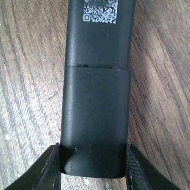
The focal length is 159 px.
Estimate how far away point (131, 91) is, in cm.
11.1
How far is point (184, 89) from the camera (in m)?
0.104
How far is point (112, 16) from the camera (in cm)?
8.9
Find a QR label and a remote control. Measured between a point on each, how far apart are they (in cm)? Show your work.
QR label: at (101, 10), depth ≈ 8.9 cm
Remote control: at (95, 117), depth ≈ 8.7 cm
Offset in the image plane ≈ 6.1 cm
Depth offset = 8.9 - 8.7 = 0.2 cm
Total distance = √(offset in the image plane² + depth offset²) = √(6.1² + 0.2²) = 6.1 cm
